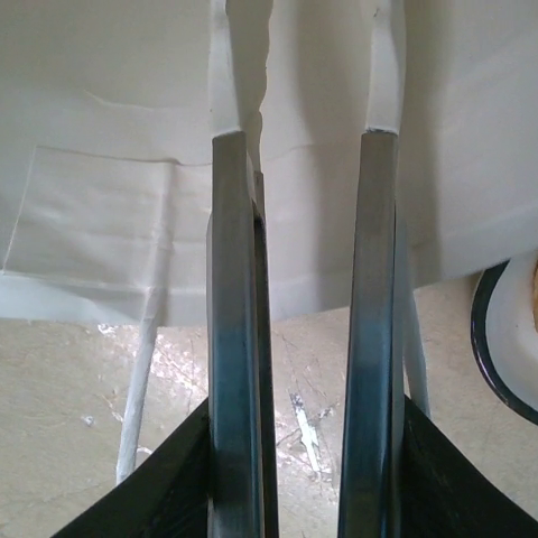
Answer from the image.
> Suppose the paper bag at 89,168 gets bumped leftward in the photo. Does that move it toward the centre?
no
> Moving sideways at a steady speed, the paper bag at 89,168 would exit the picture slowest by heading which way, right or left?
right
